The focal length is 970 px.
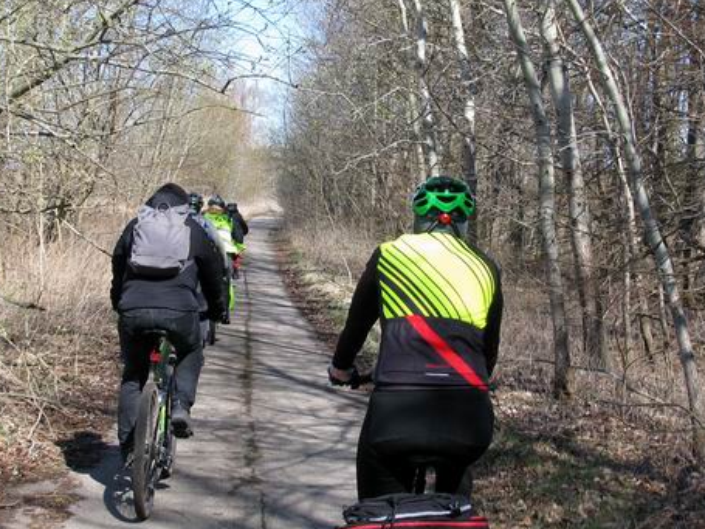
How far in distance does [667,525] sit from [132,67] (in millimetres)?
5326

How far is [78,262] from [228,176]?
40156 millimetres

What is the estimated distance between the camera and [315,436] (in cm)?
856

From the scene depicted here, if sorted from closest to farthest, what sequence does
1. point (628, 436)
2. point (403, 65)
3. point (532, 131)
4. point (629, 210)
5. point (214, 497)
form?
point (214, 497)
point (628, 436)
point (629, 210)
point (532, 131)
point (403, 65)

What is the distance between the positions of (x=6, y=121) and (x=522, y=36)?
4790 mm

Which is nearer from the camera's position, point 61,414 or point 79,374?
point 61,414

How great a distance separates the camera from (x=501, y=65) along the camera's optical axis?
43.1 ft

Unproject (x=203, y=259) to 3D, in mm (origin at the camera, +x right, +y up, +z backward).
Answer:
(-990, 31, -6519)

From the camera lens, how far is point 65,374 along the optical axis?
1021cm

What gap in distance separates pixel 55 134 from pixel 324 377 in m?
5.27

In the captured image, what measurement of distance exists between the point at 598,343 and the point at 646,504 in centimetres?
388

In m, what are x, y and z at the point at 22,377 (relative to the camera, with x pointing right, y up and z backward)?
(-2.78, -0.95, -8.27)

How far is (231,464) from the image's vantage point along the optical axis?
747cm

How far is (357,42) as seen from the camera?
20.6 m

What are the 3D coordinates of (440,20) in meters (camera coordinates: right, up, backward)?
(1.57, 4.33, -17.27)

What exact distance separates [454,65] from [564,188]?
4600 mm

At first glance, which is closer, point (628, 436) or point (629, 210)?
point (628, 436)

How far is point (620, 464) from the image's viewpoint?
7.07 m

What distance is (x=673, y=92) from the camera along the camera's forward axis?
952 cm

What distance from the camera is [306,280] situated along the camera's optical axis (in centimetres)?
2560

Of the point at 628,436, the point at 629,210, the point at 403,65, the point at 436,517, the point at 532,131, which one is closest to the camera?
the point at 436,517

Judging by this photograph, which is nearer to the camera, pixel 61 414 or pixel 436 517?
pixel 436 517

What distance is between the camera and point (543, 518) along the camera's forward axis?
20.2 feet
